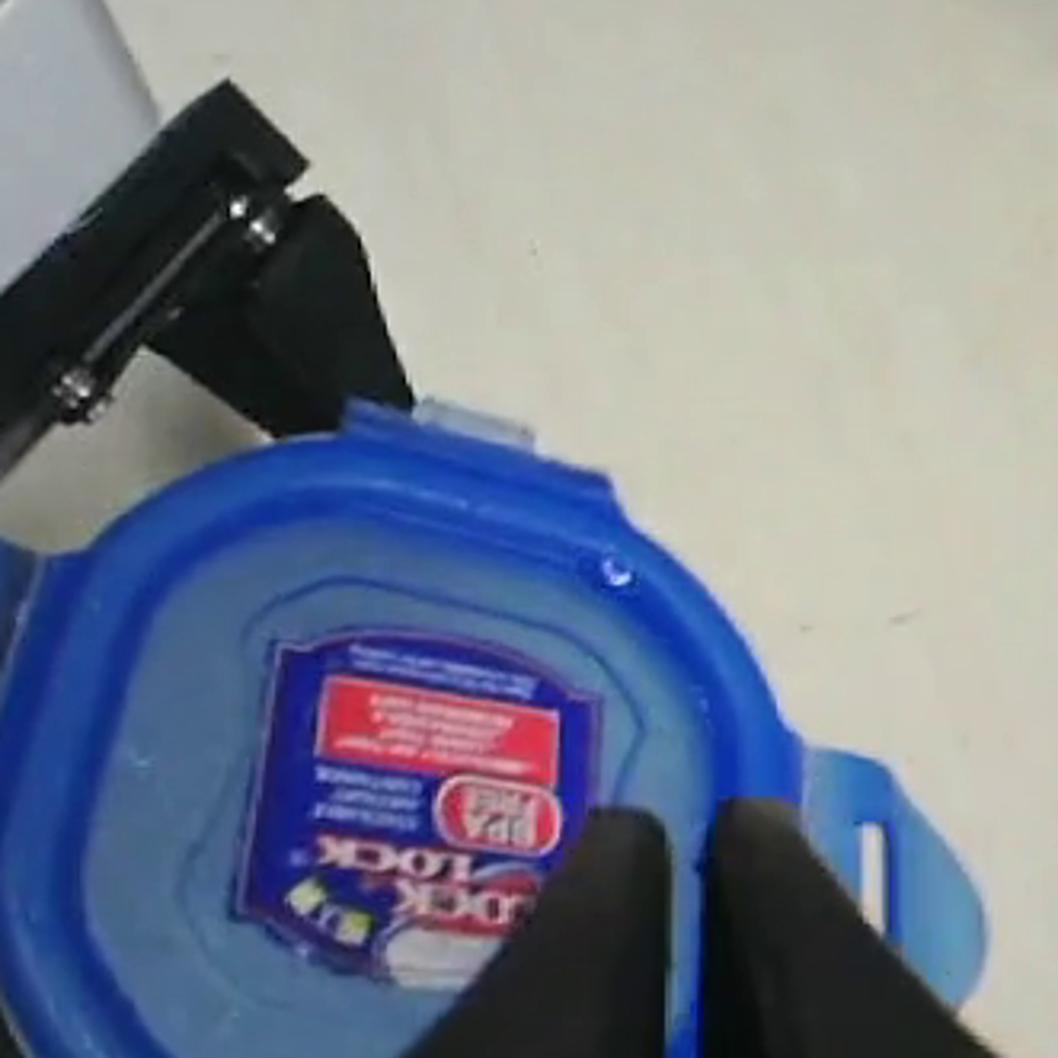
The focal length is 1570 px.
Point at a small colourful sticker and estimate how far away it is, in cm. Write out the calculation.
Pixel: (429, 762)
Opposite edges: (394, 981), (444, 639)
Size in pixels = √((444 − 394)² + (981 − 639)²) = 346 px
Actual size ≈ 4.0 cm
Depth = focal length × actual size ÷ size in pixels = 1570 × 4.0 ÷ 346 = 18.2 cm
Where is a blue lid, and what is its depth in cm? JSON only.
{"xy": [250, 762], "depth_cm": 17.6}
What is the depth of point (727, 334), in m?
0.394
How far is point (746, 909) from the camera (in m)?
0.097
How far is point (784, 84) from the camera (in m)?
0.414
